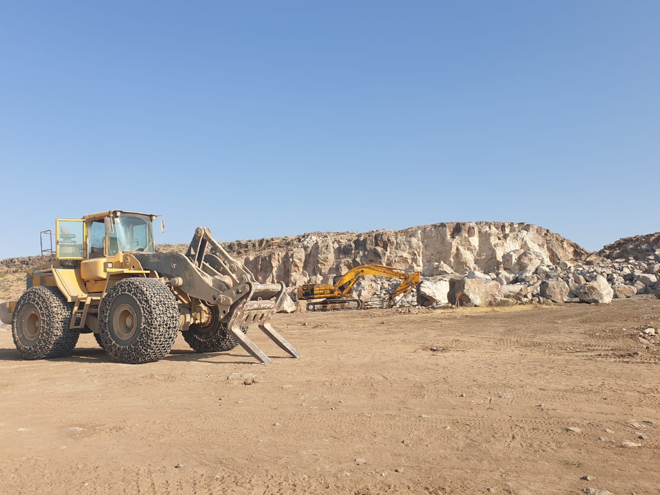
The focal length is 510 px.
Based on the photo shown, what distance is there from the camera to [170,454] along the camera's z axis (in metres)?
4.78

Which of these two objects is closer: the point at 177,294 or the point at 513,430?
the point at 513,430

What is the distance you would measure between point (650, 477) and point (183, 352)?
986 cm

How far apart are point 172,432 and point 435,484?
2938 millimetres

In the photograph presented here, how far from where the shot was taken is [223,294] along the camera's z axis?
9.65m

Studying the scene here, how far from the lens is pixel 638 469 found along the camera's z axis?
4084 mm

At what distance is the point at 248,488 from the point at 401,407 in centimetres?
272

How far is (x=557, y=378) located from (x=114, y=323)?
7.88m

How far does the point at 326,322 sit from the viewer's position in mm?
19644

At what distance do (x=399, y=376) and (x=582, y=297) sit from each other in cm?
1671

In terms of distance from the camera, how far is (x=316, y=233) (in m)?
49.3

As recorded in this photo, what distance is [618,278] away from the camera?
25.3m

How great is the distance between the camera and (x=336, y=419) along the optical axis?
5757mm

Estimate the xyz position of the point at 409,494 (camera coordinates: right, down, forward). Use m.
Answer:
(0.59, 1.82, 3.76)

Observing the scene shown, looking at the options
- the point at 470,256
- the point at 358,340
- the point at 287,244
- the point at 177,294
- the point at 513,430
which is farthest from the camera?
the point at 287,244

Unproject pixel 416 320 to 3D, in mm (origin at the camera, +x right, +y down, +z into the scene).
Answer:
(3178, 2648, 18594)

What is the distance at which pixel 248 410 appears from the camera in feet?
20.6

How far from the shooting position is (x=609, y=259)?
119ft

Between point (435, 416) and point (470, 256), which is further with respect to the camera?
point (470, 256)

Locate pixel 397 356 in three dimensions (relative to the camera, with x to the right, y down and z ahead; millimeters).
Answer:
(1361, 2200, 10301)

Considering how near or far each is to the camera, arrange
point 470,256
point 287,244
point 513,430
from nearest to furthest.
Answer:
point 513,430 → point 470,256 → point 287,244

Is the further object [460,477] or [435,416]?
[435,416]

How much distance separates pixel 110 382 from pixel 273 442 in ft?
14.4
